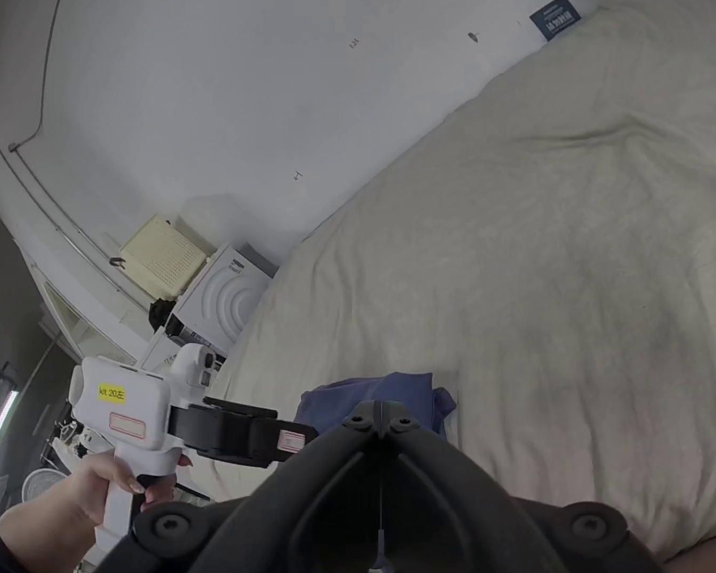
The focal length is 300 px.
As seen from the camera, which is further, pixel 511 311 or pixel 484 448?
pixel 511 311

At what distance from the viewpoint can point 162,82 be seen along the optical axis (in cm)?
110.8

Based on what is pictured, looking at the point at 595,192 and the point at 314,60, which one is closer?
the point at 595,192

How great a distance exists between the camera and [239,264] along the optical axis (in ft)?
5.391

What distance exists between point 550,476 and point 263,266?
6.239 ft

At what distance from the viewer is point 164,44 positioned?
95.6 cm

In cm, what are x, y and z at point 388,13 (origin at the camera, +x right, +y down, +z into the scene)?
(9.1, -97.3, 77.8)

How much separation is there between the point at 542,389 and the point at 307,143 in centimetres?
131.8

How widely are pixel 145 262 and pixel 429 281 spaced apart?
1.703 metres

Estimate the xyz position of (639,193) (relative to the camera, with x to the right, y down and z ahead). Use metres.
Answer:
(0.267, -0.086, 0.194)

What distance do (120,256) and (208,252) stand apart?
624mm

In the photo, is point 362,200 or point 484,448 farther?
point 362,200

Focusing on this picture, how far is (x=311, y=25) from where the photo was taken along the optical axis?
86.3cm

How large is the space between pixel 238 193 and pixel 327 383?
1.403 metres

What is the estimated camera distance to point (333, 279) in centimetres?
72.2

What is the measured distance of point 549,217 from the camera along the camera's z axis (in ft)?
0.940

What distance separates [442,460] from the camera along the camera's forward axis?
0.229ft

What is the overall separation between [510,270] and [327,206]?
1.257 m

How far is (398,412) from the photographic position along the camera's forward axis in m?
0.102

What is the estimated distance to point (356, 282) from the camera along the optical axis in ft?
1.963

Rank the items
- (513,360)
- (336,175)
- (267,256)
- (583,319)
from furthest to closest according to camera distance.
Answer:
(267,256), (336,175), (513,360), (583,319)

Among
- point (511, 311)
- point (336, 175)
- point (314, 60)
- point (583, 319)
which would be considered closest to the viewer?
point (583, 319)

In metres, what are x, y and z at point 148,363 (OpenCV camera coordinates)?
(-0.923, 0.345, 1.106)
